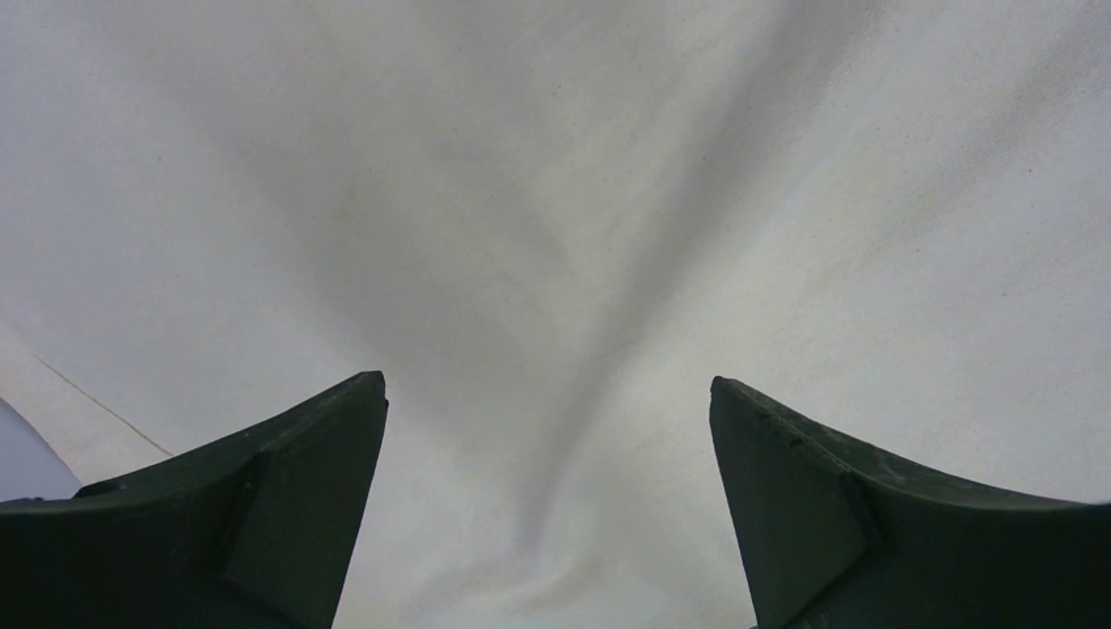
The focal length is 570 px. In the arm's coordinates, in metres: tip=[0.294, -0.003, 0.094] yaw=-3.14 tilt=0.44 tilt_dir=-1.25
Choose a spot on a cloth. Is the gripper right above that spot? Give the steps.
Cloth: at (577, 203)
Where the gripper would land: (577, 275)
Error right in the image ≈ -0.001 m
Error up in the image ≈ 0.028 m
Image right, in the arm's axes = (cos(yaw), sin(yaw)) = (cos(-3.14), sin(-3.14)) = (-1.000, -0.002)
Image up, in the arm's axes = (-sin(yaw), cos(yaw)) = (0.002, -1.000)
Move = error right × image right + error up × image up = -0.001 × (-1.000, -0.002) + 0.028 × (0.002, -1.000) = (0.001, -0.028) m
Goal = tip + move = (0.294, -0.003) + (0.001, -0.028) = (0.295, -0.031) m
Length of the move = √(0.001² + (-0.028)²) = 0.028 m
Lined up (within 0.02 m)? 0.028 ≥ 0.02, so no
